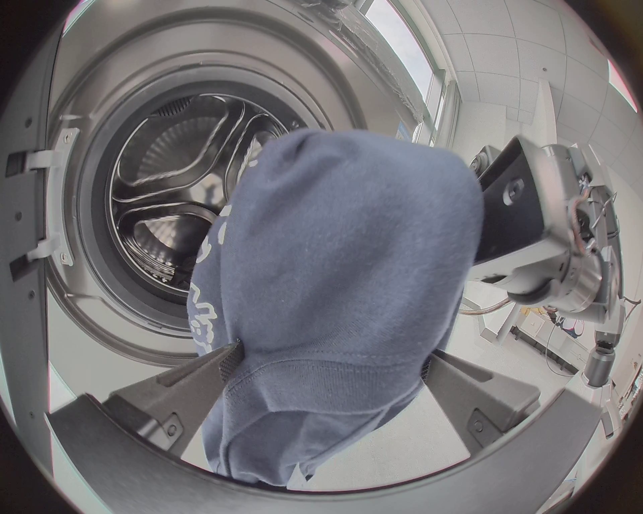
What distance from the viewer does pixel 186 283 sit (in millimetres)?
258

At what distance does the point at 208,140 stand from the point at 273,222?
1.384 feet

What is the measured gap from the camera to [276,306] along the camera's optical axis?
0.076m

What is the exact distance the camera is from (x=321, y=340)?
71 mm

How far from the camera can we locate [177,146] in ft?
0.909

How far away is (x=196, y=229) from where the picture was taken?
0.383 meters

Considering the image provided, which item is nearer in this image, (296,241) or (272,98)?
(296,241)

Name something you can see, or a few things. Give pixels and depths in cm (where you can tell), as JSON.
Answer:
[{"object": "hanging cloth", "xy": [335, 281]}, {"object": "drum", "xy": [168, 200], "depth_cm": 31.2}]

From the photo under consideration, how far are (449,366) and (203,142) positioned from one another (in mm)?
515

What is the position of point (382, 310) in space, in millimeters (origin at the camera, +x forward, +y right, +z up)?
(61, 23, -20)

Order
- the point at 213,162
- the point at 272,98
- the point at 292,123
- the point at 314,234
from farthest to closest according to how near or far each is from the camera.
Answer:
the point at 213,162
the point at 292,123
the point at 272,98
the point at 314,234

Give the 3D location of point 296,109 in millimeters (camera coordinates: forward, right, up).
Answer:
(156, -27, 162)

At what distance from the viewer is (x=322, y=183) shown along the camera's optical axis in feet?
0.223

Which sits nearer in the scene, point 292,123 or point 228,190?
point 292,123

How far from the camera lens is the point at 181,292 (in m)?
0.219

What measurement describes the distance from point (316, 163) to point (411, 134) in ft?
1.187

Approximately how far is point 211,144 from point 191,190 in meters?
0.118

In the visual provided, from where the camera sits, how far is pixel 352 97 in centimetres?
18.6
